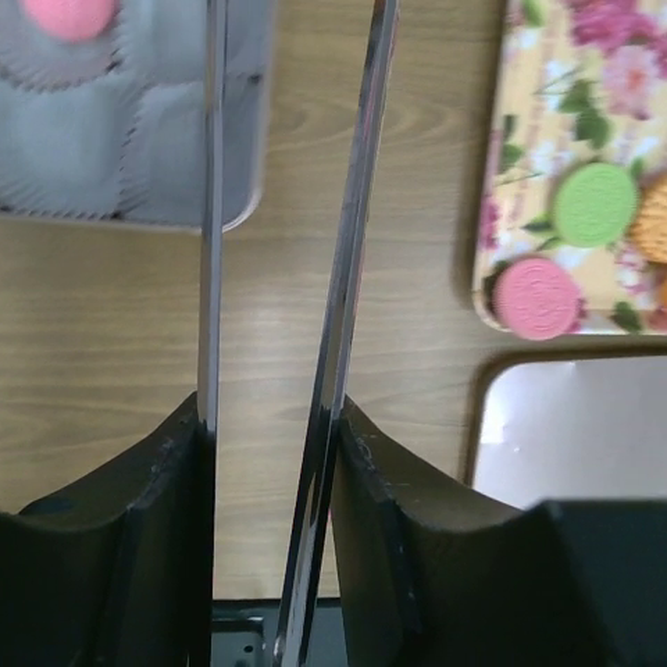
[request] If an object sitting exactly at the photo's centre swapped places with the green cookie at <595, 202>, which way would the green cookie at <595, 202> move, left or right?
[reply] left
[request] If the next step is backing off from the green cookie at <595, 202>, which way, left or right in the camera image, should the gripper head?
[reply] left
[request] Would a rule saying the gripper must be to the left of the pink cookie at <537, 295>, in the camera's view, be satisfied?
[reply] yes
